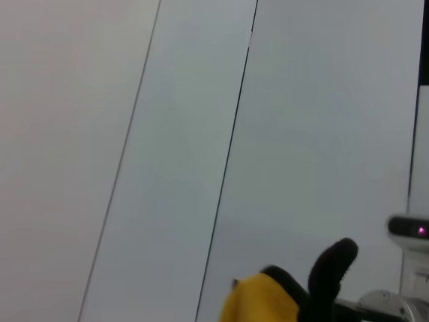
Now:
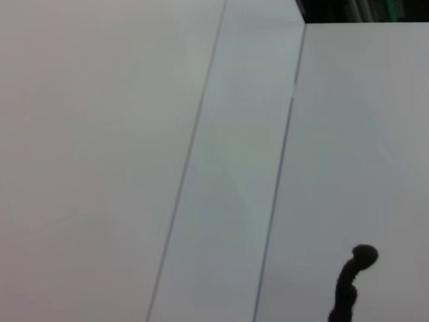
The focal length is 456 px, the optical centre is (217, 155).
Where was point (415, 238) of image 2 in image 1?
[365, 185]
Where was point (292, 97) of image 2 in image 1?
[248, 47]
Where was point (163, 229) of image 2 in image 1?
[110, 175]
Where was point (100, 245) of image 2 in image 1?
[41, 190]
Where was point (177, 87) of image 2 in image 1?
[122, 25]
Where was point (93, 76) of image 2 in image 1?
[24, 5]
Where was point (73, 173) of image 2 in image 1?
[6, 111]
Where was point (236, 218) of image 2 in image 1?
[190, 167]
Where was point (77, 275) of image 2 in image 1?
[16, 220]
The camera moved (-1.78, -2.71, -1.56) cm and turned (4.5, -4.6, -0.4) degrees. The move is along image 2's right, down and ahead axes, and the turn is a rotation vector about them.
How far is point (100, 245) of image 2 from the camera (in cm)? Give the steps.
Match in image 1: (41, 190)
Lens distortion: small
Without the rotation = (41, 190) rotated by (-4.5, 4.6, 0.4) degrees = (80, 224)
Disparity in y = 224 - 245 = -21 px
Pixels from centre = 224 - 155 = 69 px
Depth = (focal length · move down - pixels from centre · move ahead) / disparity = (456 · (-2.71) - 69 · (-1.56)) / (-21) = (-1235.76 - (-107.64)) / (-21) = -1128.12 / (-21) = 53.7 cm
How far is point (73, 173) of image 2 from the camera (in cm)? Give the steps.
Match in image 1: (6, 111)
Lens distortion: small
Without the rotation = (6, 111) rotated by (-4.5, 4.6, 0.4) degrees = (50, 147)
Disparity in y = 147 - 173 = -26 px
Pixels from centre = 147 - 155 = -8 px
Depth = (focal length · move down - pixels from centre · move ahead) / disparity = (456 · (-2.71) - (-8) · (-1.56)) / (-26) = (-1235.76 - 12.48) / (-26) = -1248.24 / (-26) = 48.0 cm
